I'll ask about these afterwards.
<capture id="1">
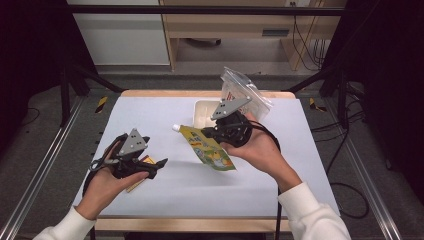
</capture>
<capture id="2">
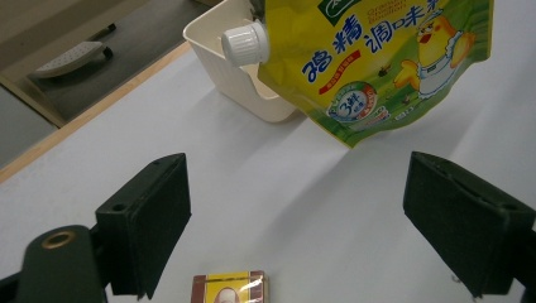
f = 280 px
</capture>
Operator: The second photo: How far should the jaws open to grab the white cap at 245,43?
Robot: 0.024 metres
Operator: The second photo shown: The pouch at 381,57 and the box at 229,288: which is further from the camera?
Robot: the box
